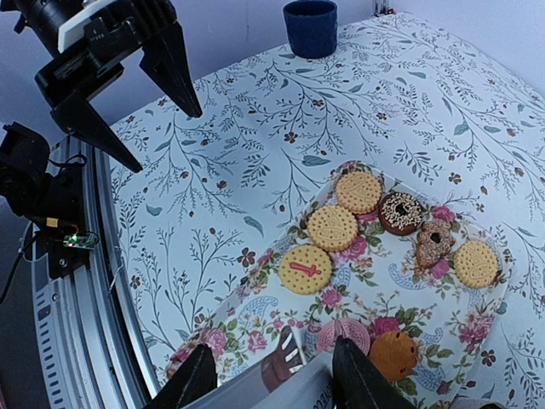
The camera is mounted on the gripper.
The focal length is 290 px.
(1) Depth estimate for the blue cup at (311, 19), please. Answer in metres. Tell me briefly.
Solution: Depth: 0.384 meters.
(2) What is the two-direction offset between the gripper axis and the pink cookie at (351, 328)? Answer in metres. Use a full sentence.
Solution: Move the gripper 0.065 meters to the right and 0.106 meters down.
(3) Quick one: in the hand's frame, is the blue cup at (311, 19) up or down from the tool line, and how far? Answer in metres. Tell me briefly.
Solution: About 0.180 meters up.
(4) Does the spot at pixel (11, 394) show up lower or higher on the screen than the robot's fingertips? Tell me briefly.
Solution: In the photo, the spot at pixel (11, 394) appears lower than the robot's fingertips.
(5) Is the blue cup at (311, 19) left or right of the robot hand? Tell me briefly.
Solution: Pretty sure it's right.
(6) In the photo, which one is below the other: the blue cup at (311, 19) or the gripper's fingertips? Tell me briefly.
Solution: In the photo, the gripper's fingertips are below the blue cup at (311, 19).
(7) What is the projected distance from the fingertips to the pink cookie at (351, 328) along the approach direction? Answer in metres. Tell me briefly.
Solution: Close to 0.096 meters.
